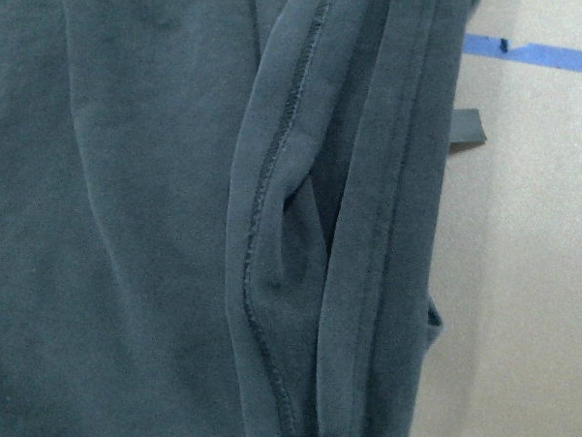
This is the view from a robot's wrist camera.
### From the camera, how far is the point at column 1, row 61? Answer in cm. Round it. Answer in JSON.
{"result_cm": 26}

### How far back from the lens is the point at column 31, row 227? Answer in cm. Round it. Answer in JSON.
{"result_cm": 22}

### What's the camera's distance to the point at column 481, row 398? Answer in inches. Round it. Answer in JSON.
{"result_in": 7}

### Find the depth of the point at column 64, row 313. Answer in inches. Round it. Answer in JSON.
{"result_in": 8}

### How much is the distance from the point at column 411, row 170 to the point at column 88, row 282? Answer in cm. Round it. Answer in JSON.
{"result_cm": 15}

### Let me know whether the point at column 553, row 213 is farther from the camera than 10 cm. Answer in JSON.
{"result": true}

